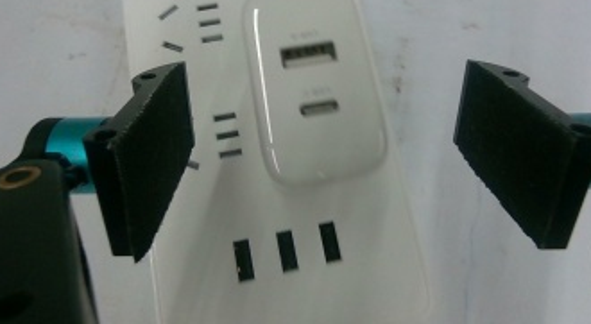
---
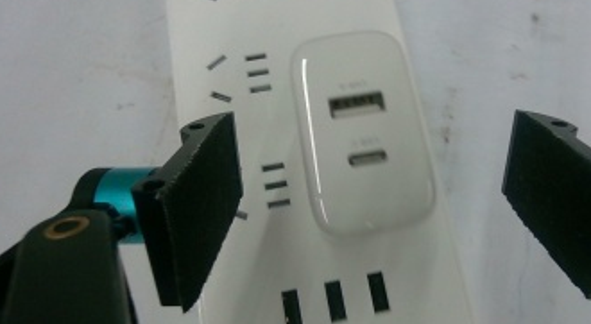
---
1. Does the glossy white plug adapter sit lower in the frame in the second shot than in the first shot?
yes
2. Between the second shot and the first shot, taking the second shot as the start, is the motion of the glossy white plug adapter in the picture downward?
no
